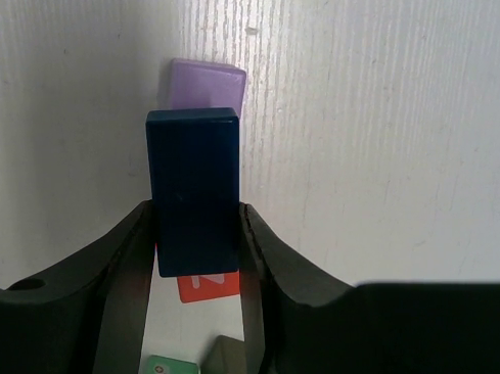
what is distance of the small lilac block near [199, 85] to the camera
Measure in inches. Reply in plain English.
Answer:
From the viewpoint of this photo, the small lilac block near [199, 85] is 6.3in away.
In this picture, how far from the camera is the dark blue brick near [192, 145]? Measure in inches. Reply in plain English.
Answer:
From where the picture was taken, the dark blue brick near [192, 145] is about 5.1in away.
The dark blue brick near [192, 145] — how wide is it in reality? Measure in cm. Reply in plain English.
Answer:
The real-world width of the dark blue brick near [192, 145] is close to 2.9cm.
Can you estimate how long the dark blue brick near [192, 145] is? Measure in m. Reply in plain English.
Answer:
The estimated length of the dark blue brick near [192, 145] is 0.061m.
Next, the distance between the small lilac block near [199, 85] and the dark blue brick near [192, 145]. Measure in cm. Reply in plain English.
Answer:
The direct distance between the small lilac block near [199, 85] and the dark blue brick near [192, 145] works out to 4.1cm.
